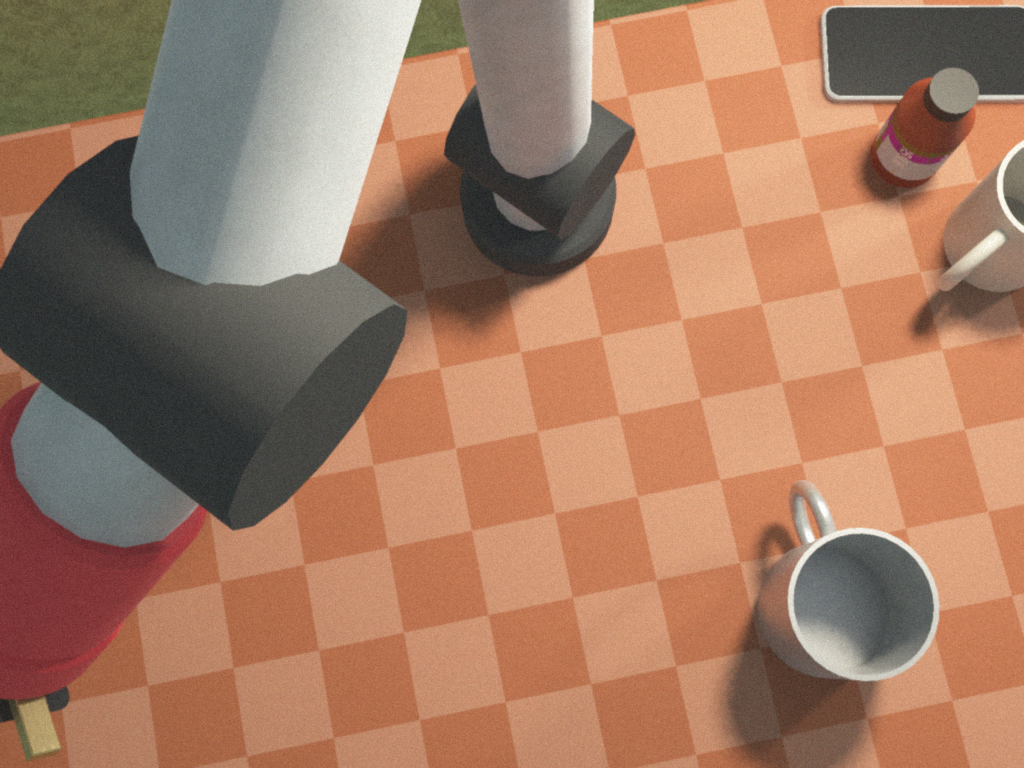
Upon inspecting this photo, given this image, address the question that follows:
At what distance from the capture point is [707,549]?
2.685 ft

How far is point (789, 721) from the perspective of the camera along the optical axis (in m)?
0.796

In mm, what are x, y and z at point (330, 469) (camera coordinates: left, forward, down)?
(119, 832, 56)

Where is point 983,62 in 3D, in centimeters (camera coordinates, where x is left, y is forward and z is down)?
(-32.7, 87.9, -22.3)

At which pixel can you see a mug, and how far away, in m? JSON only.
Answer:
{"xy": [846, 599], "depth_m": 0.807}

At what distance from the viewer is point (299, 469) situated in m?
0.374

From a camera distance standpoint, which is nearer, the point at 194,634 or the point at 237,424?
the point at 237,424

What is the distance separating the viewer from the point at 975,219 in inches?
31.53

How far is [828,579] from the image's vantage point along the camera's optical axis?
810 millimetres

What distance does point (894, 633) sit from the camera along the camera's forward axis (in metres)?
0.782

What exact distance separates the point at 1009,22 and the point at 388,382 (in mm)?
499

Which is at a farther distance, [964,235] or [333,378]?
[964,235]

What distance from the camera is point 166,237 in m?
0.326

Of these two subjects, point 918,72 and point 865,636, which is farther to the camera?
point 918,72

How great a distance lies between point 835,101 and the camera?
34.64 inches

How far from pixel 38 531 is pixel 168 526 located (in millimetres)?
38

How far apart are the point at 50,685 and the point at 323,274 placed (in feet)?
0.644

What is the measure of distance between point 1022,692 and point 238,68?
2.235 feet
